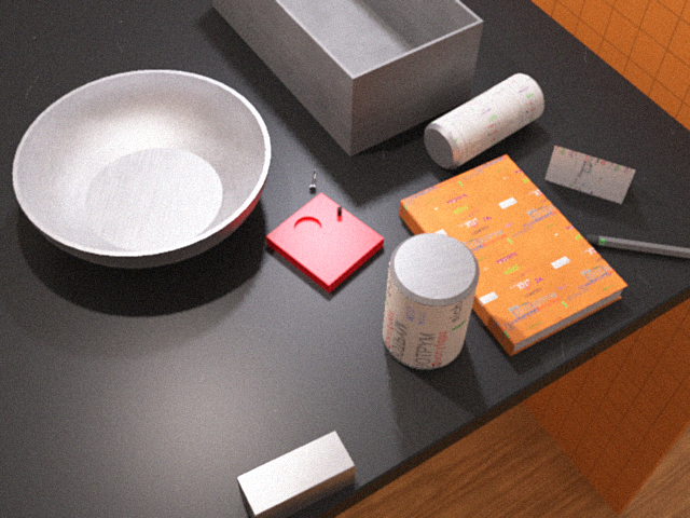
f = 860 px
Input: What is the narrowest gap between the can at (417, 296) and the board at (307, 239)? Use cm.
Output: 6 centimeters.
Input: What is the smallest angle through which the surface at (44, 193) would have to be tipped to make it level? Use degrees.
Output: 46 deg.
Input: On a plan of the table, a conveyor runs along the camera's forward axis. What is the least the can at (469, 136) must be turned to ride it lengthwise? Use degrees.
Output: 50 deg.
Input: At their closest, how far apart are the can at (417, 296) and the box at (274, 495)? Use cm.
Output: 10 centimeters.
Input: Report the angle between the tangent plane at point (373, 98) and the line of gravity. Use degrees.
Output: 0 deg.
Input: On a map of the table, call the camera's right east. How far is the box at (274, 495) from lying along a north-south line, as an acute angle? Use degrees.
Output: 61 deg.
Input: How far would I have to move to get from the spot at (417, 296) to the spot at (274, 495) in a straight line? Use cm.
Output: 19 centimeters.
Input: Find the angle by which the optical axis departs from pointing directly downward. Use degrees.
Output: 37 deg.
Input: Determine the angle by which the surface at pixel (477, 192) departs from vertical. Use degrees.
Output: 90 deg.
